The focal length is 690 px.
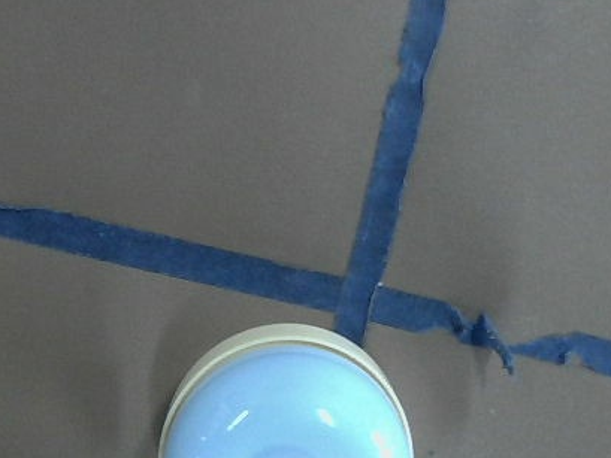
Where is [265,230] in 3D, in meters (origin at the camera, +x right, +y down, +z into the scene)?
(-0.011, 0.000, 0.185)

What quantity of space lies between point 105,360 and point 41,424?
0.079 ft

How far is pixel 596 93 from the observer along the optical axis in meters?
0.187

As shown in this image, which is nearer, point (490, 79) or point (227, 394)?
point (227, 394)

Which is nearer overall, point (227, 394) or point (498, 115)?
point (227, 394)

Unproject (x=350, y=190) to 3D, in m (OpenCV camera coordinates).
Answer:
(0.012, -0.010, 0.185)

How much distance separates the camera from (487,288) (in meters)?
0.189

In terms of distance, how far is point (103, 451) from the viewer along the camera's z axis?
7.37 inches

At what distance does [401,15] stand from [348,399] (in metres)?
0.099

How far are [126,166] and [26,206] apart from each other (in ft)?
0.091

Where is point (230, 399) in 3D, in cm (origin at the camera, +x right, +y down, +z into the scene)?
(-1.7, 3.8, 15.7)

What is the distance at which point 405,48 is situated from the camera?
0.183 meters

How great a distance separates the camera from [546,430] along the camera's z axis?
0.193m

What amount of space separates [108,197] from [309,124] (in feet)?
0.185

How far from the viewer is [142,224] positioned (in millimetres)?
183

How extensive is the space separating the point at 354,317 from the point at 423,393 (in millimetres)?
28

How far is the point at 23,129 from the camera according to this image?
0.180 m

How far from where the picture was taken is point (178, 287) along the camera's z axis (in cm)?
18.5

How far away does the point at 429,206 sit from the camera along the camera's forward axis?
18.7cm

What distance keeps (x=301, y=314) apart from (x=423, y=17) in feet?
0.281

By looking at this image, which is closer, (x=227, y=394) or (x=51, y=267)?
(x=227, y=394)
